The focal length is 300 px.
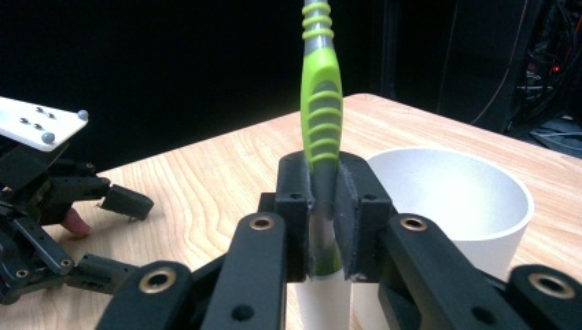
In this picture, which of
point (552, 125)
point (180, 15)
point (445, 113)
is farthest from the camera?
point (552, 125)

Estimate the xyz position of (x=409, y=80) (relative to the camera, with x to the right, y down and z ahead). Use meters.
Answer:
(0.538, -0.379, 1.342)

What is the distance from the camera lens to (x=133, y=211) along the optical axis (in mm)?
284

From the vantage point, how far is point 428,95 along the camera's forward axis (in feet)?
4.563

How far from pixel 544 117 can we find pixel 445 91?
594 mm

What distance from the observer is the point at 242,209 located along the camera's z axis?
11.62 inches

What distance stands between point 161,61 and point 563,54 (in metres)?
1.773

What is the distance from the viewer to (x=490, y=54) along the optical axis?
1.216 metres

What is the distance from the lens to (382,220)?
2.91 inches

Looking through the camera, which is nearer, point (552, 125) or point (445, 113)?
point (445, 113)

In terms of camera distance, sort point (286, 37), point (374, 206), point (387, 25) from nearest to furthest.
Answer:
point (374, 206), point (286, 37), point (387, 25)

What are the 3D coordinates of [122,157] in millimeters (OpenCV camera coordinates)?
(-531, -23, 941)

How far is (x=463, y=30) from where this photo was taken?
4.092 ft

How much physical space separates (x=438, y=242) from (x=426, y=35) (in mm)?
1424

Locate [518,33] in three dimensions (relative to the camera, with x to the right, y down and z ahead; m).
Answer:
(0.873, -0.501, 1.135)

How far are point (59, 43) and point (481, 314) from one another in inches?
39.70

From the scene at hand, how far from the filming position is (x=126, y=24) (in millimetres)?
817

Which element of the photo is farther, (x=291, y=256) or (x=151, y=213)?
(x=151, y=213)

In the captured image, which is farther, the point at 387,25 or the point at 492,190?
the point at 387,25

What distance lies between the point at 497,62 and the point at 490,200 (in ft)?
4.476

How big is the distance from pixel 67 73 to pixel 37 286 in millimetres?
828

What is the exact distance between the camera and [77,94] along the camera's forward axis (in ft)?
2.698

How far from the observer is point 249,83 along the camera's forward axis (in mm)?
1054
